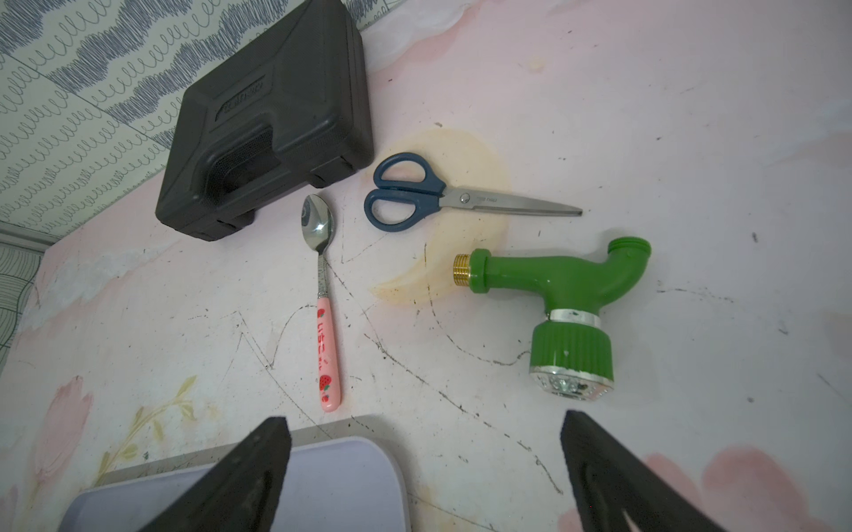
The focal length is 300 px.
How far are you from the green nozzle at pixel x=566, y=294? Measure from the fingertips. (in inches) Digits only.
4.2

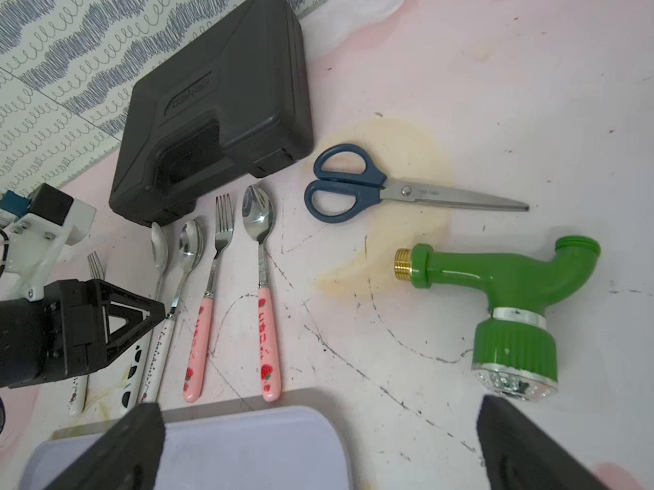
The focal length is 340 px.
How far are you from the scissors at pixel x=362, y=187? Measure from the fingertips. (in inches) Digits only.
8.0

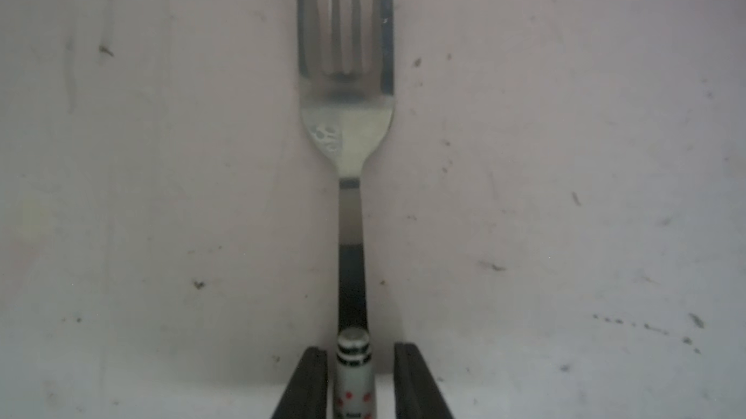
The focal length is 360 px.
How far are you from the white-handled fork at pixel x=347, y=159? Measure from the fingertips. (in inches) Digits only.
2.0

